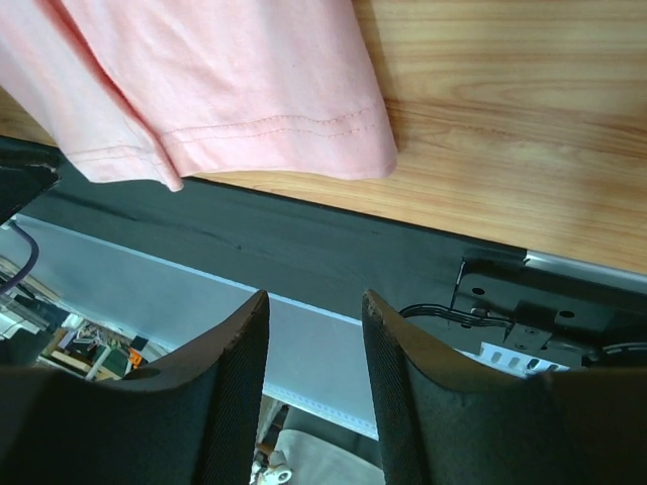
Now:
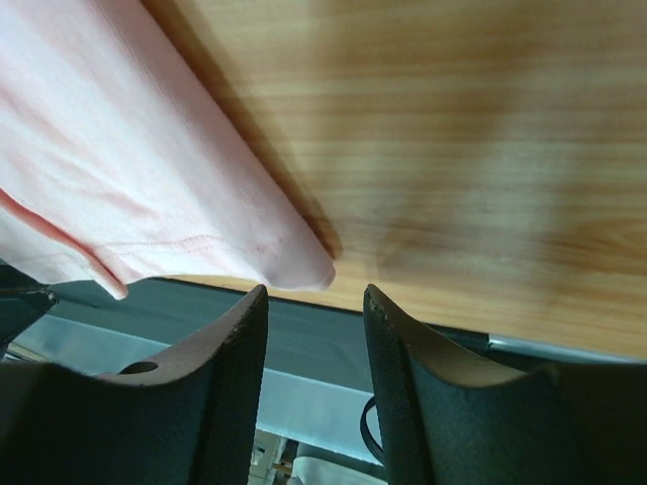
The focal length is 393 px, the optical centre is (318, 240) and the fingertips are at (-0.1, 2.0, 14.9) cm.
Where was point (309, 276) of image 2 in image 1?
[374, 158]
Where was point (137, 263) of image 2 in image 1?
[200, 153]
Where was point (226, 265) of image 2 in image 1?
[292, 153]
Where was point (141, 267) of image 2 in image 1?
[201, 158]
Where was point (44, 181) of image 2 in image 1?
[138, 48]
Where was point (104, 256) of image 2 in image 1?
[169, 143]
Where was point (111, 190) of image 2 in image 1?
[199, 63]
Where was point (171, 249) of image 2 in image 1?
[242, 131]
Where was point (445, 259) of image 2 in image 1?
[506, 150]
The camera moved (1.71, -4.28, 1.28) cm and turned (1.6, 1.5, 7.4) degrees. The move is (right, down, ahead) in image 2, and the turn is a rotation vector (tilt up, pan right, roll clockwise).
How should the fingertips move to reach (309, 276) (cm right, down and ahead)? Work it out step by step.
Match in image 1: (374, 158)
Lens distortion: small
With the camera's turn undone = (374, 158) rotated by (-1.6, -1.5, -7.4) degrees = (353, 164)
Parallax in y = 164 - 276 = -112 px
Pixels from centre = 164 - 240 = -76 px
Depth = (focal length × move down - pixels from centre × move ahead) / parallax = (393 × (-4.28) - (-76) × 1.28) / (-112) = (-1682.04 - (-97.28)) / (-112) = -1584.76 / (-112) = 14.1 cm
Right of the camera = (x - centre x) × depth / focal length = (309 - 318) × 14.1 / 393 = -0.3 cm
Down from the camera = (y - centre y) × depth / focal length = (276 - 240) × 14.1 / 393 = 1.3 cm
From the fingertips = (right, down, depth) - fingertips = (-0.3, 1.3, 14.1) - (-0.1, 2.0, 14.9) = (-0.2, -0.7, -0.8) cm
Between the fingers? maybe
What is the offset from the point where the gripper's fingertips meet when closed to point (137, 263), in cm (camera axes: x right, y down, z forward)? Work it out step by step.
Match in image 1: (200, 153)
Lens distortion: small
With the camera's turn undone = (200, 153) rotated by (-1.6, -1.5, -7.4) degrees = (180, 180)
Parallax in y = 180 - 263 = -83 px
Pixels from centre = 180 - 240 = -60 px
Depth = (focal length × move down - pixels from centre × move ahead) / parallax = (393 × (-4.28) - (-60) × 1.28) / (-83) = (-1682.04 - (-76.8)) / (-83) = -1605.24 / (-83) = 19.3 cm
Right of the camera = (x - centre x) × depth / focal length = (137 - 318) × 19.3 / 393 = -8.9 cm
Down from the camera = (y - centre y) × depth / focal length = (263 - 240) × 19.3 / 393 = 1.1 cm
From the fingertips = (right, down, depth) - fingertips = (-8.9, 1.1, 19.3) - (-0.1, 2.0, 14.9) = (-8.8, -0.9, 4.4) cm
Between the fingers? no
